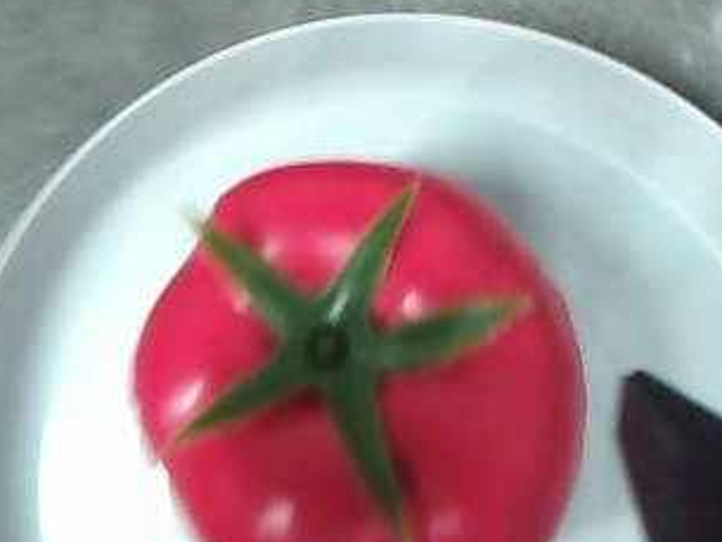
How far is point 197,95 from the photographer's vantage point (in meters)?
0.23

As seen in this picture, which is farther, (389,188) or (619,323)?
(619,323)

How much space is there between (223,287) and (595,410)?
3.50 inches

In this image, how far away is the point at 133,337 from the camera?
0.772 ft

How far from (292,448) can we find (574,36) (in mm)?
119

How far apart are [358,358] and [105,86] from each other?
11.9cm

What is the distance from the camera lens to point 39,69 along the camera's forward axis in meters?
0.25

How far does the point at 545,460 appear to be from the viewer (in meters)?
0.17

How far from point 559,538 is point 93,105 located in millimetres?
139

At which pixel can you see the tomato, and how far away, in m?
(358, 391), 0.162 m

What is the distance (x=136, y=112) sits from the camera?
0.23m

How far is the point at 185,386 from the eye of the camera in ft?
0.55

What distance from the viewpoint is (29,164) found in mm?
249

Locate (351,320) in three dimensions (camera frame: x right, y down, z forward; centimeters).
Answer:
(-0.1, 0.7, 16.3)

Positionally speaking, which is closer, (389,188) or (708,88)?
(389,188)

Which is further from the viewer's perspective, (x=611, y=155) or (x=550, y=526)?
(x=611, y=155)

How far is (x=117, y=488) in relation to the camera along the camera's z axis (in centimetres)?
23.3

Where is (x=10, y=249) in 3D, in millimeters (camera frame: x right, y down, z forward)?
(-75, -4, 226)
